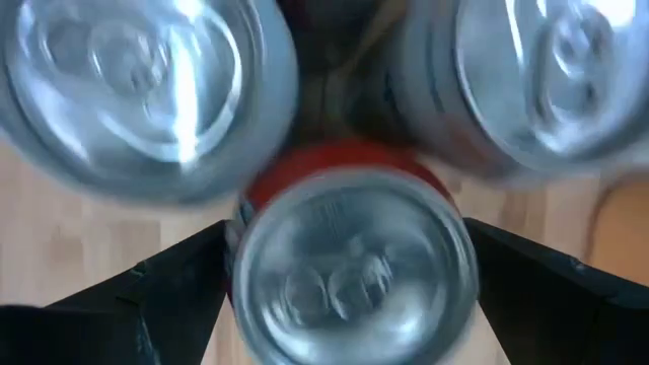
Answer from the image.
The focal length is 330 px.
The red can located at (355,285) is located 4 cm from the end effector's fingertips.
